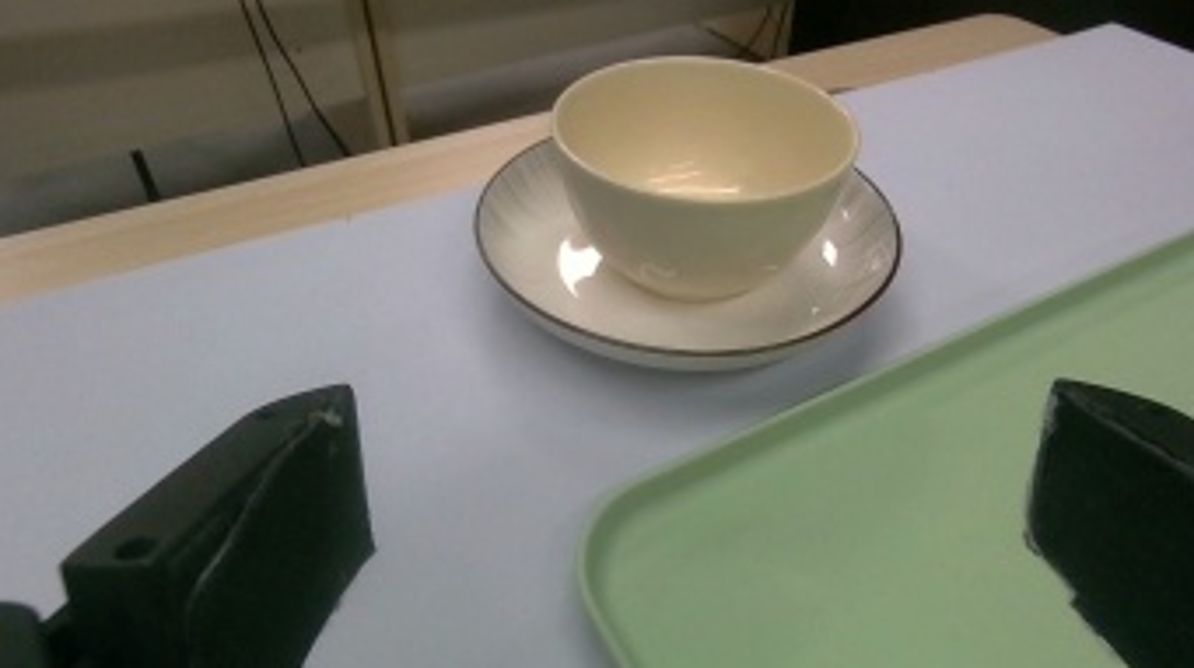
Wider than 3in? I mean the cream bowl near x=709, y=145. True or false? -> true
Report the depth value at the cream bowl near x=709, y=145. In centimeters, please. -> 35.4cm or so.
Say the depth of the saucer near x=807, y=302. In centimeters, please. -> Somewhere near 32.3cm.
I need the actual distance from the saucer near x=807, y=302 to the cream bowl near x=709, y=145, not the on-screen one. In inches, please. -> Roughly 3.6in in a straight line.
